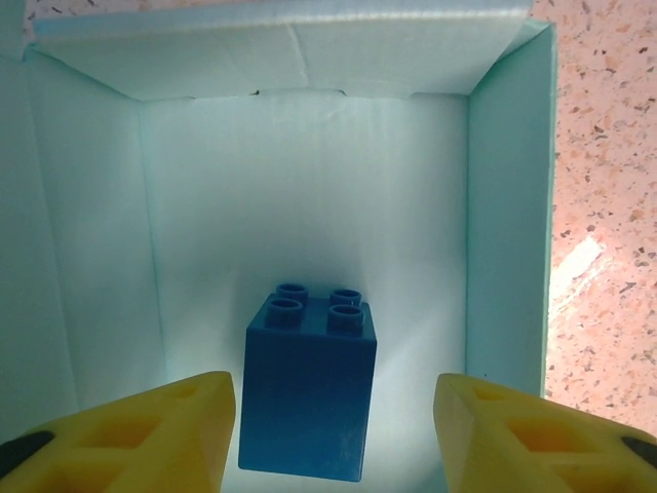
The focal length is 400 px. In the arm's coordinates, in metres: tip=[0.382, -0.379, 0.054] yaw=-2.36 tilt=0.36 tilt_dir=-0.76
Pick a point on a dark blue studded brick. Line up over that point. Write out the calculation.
Dark blue studded brick: at (309, 390)
Spot straight below the gripper: (334, 385)
Gap right in the picture ~ -0.006 m
Gap up in the picture ~ -0.001 m
Picture right, in the arm's axes = (cos(yaw), sin(yaw)) = (cos(-2.36), sin(-2.36)) = (-0.710, -0.704)
Picture up, in the arm's axes = (-sin(yaw), cos(yaw)) = (0.704, -0.710)
Move = gap right * picture right + gap up * picture up = -0.006 * (-0.710, -0.704) + (-0.001) * (0.704, -0.710) = (0.004, 0.005) m
Goal = tip + move = (0.382, -0.379) + (0.004, 0.005) = (0.386, -0.374) m
Distance to move = sqrt(0.004**2 + 0.005**2) = 0.006 m
Lined up before moving (within 0.02 m)? 0.006 < 0.02, so yes
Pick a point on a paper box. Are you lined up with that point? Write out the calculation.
Paper box: at (503, 205)
Spot straight below the gripper: (334, 385)
Gap right in the picture ~ 0.043 m
Gap up in the picture ~ 0.043 m
Picture right, in the arm's axes = (cos(yaw), sin(yaw)) = (cos(-2.36), sin(-2.36)) = (-0.710, -0.704)
Picture up, in the arm's axes = (-sin(yaw), cos(yaw)) = (0.704, -0.710)
Move = gap right * picture right + gap up * picture up = 0.043 * (-0.710, -0.704) + 0.043 * (0.704, -0.710) = (0.000, -0.061) m
Goal = tip + move = (0.382, -0.379) + (0.000, -0.061) = (0.382, -0.440) m
Distance to move = sqrt(0.000**2 + (-0.061)**2) = 0.061 m
Lined up (within 0.02 m)? 0.061 >= 0.02, so no
